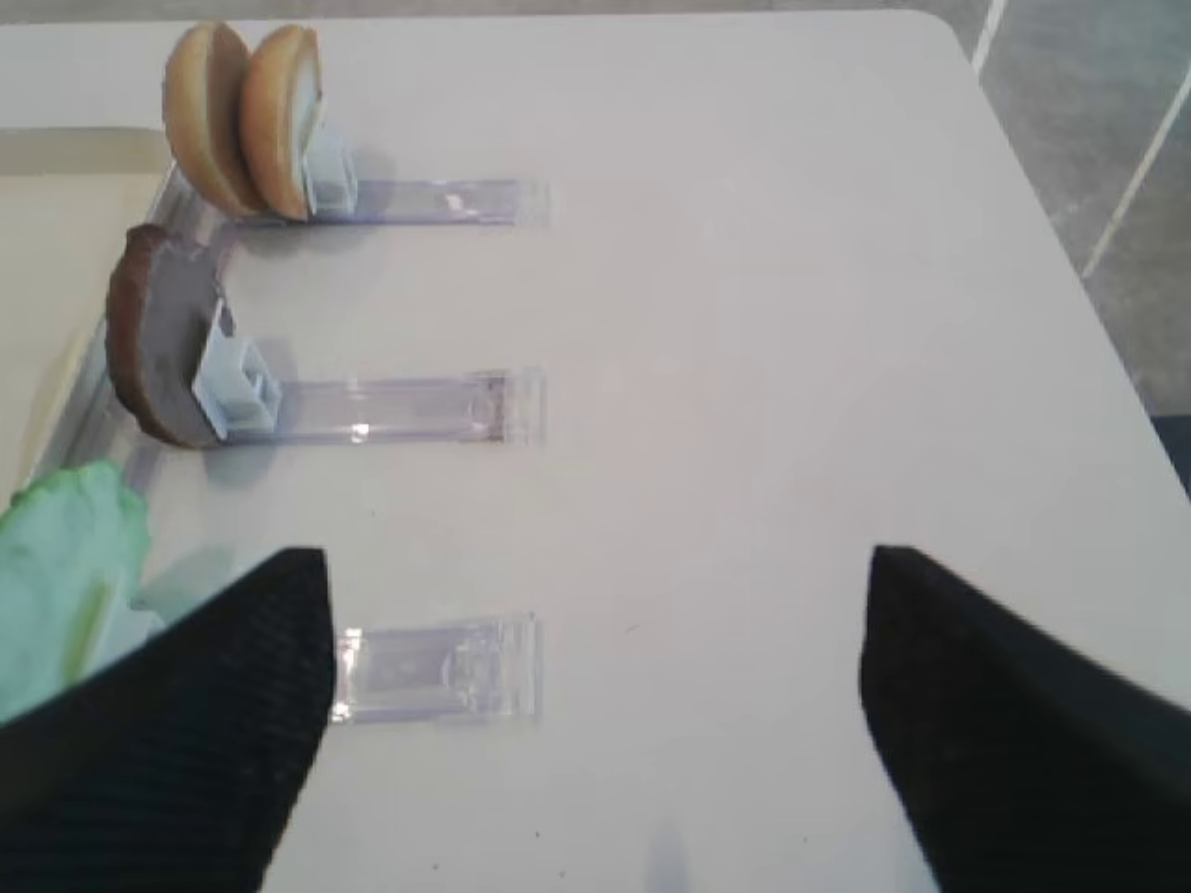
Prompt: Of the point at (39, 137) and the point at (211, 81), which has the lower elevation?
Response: The point at (39, 137)

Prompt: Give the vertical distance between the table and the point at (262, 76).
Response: 8.8 cm

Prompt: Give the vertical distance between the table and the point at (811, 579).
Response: 0.0 cm

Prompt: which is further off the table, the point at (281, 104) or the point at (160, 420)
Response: The point at (281, 104)

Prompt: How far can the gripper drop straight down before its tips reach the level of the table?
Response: 20.7 cm

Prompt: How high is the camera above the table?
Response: 31.9 cm

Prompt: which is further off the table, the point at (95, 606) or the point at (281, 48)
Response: The point at (281, 48)

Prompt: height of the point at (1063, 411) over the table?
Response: 0.0 cm

